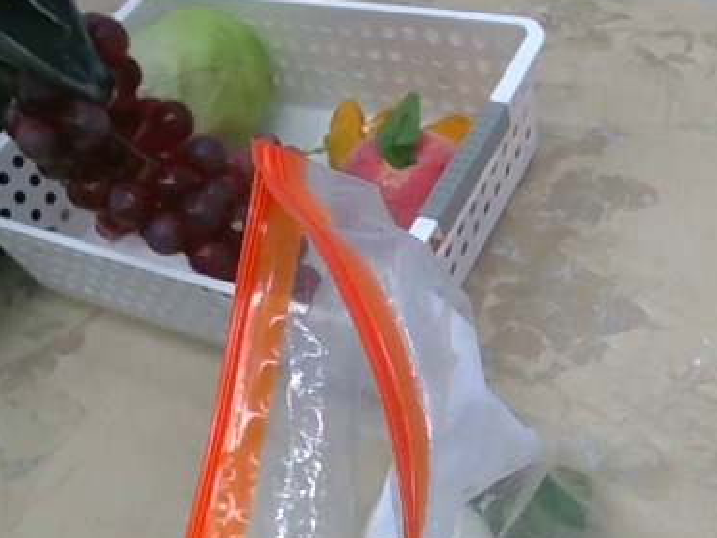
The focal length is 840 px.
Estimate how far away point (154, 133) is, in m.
0.390
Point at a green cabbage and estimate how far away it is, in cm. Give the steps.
Pixel: (200, 54)
Edge pixels: (147, 25), (266, 109)
Span in the image = sqrt((266 - 147)**2 + (109 - 25)**2) = 146 px
Physical span ~ 8.3 cm
Distance = focal length * physical span / span in the image = 840 * 8.3 / 146 = 47.8 cm
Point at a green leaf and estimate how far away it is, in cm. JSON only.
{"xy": [398, 131], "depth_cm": 42.1}
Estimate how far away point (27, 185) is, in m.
0.508
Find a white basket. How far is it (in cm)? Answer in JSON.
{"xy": [364, 50], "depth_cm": 50.4}
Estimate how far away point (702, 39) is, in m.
0.526
